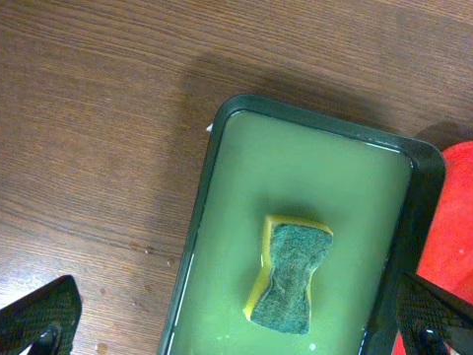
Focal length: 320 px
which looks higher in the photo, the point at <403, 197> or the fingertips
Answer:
the point at <403, 197>
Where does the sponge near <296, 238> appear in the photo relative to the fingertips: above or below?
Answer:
above
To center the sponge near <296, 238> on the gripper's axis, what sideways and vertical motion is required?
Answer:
right: 1.8 in, then down: 3.5 in
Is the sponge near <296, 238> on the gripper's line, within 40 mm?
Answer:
nope
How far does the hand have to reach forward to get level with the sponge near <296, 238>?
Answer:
about 5.7 in
